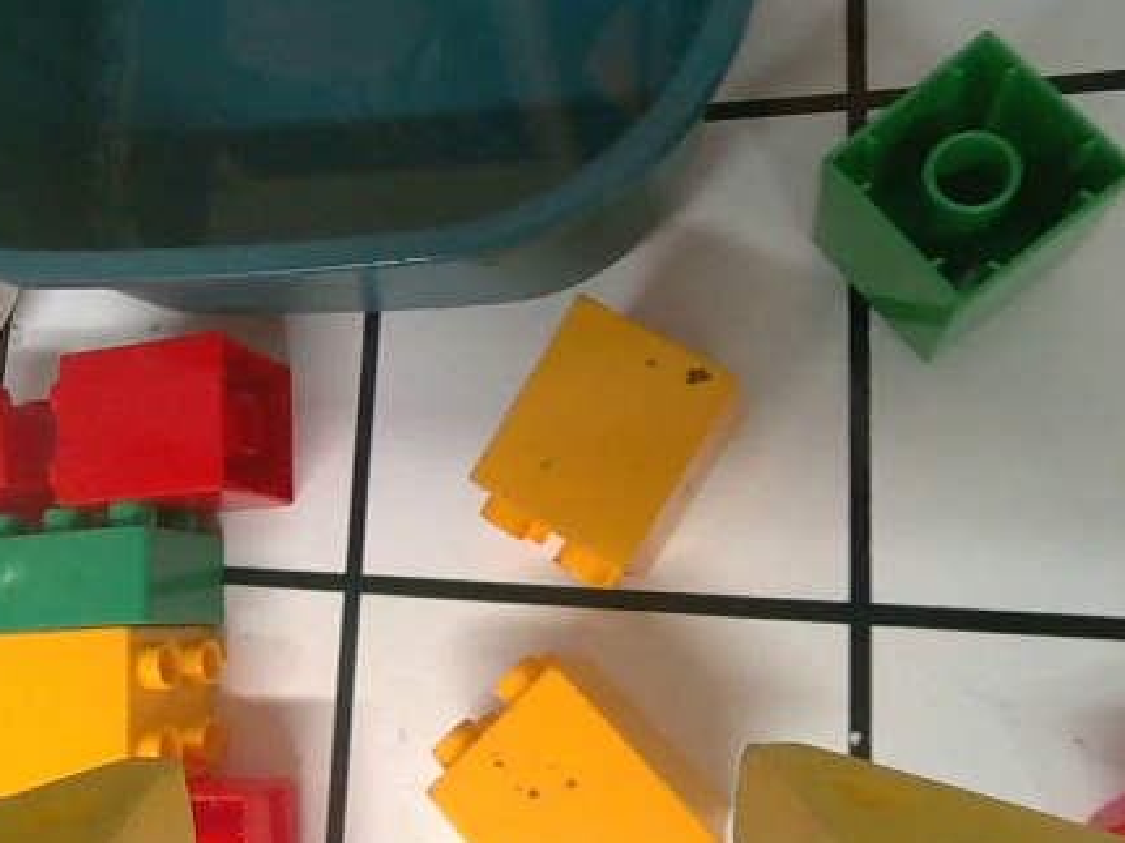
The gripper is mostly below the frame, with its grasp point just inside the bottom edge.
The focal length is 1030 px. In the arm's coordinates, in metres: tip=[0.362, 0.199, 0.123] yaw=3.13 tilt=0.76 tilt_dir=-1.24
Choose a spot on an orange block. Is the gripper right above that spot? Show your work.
Orange block: pixel (578, 805)
Where the gripper would land: (606, 750)
Offset right in the picture ≈ -0.005 m
Offset up in the picture ≈ -0.009 m
Picture right, in the arm's axes = (cos(yaw), sin(yaw)) = (cos(3.13), sin(3.13)) = (-1.000, 0.012)
Picture up, in the arm's axes = (-sin(yaw), cos(yaw)) = (-0.012, -1.000)
Move = offset right × picture right + offset up × picture up = -0.005 × (-1.000, 0.012) + (-0.009) × (-0.012, -1.000) = (0.005, 0.009) m
Target = tip + move = (0.362, 0.199) + (0.005, 0.009) = (0.367, 0.208) m
Length of the move = √(0.005² + 0.009²) = 0.010 m
Lined up (within 0.02 m)? 0.010 < 0.02, so yes
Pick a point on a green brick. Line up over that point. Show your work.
Green brick: pixel (126, 565)
Where the gripper would land: (606, 750)
Offset right in the picture ≈ -0.091 m
Offset up in the picture ≈ 0.034 m
Picture right, in the arm's axes = (cos(yaw), sin(yaw)) = (cos(3.13), sin(3.13)) = (-1.000, 0.012)
Picture up, in the arm's axes = (-sin(yaw), cos(yaw)) = (-0.012, -1.000)
Move = offset right × picture right + offset up × picture up = -0.091 × (-1.000, 0.012) + 0.034 × (-0.012, -1.000) = (0.091, -0.035) m
Target = tip + move = (0.362, 0.199) + (0.091, -0.035) = (0.453, 0.164) m
Length of the move = √(0.091² + (-0.035)²) = 0.097 m
Lined up before moving (within 0.02 m)? 0.097 ≥ 0.02, so no
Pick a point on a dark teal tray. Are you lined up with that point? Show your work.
Dark teal tray: pixel (207, 48)
Where the gripper would land: (606, 750)
Offset right in the picture ≈ -0.090 m
Offset up in the picture ≈ 0.159 m
Picture right, in the arm's axes = (cos(yaw), sin(yaw)) = (cos(3.13), sin(3.13)) = (-1.000, 0.012)
Picture up, in the arm's axes = (-sin(yaw), cos(yaw)) = (-0.012, -1.000)
Move = offset right × picture right + offset up × picture up = -0.090 × (-1.000, 0.012) + 0.159 × (-0.012, -1.000) = (0.088, -0.160) m
Target = tip + move = (0.362, 0.199) + (0.088, -0.160) = (0.450, 0.039) m
Length of the move = √(0.088² + (-0.160)²) = 0.183 m
Lined up (within 0.02 m)? 0.183 ≥ 0.02, so no
